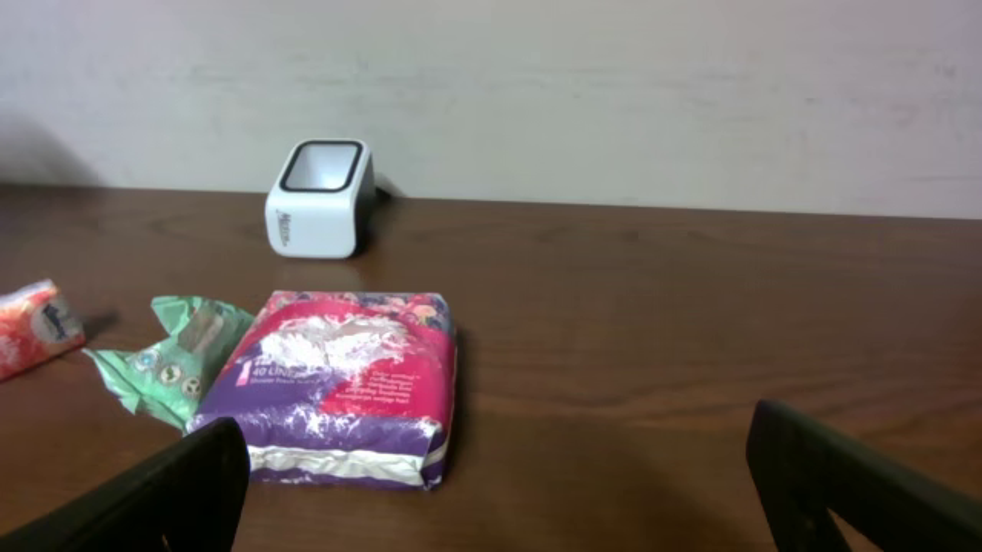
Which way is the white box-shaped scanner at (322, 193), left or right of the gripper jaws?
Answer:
left
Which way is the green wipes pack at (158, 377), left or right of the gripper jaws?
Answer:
left
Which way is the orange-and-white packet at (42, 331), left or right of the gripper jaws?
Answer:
left
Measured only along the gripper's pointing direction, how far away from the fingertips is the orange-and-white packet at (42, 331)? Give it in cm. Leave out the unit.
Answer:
22.6
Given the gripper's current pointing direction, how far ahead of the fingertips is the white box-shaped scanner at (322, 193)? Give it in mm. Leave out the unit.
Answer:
386
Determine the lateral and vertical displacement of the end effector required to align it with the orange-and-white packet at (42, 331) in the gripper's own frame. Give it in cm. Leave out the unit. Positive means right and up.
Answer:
-31.6, -11.1
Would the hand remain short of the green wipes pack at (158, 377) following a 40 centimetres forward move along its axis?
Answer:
No
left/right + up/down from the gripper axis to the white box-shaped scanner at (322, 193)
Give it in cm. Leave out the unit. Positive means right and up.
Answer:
-15.7, -5.5
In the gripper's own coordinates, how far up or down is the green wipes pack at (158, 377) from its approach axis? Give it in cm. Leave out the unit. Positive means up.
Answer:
-10.5
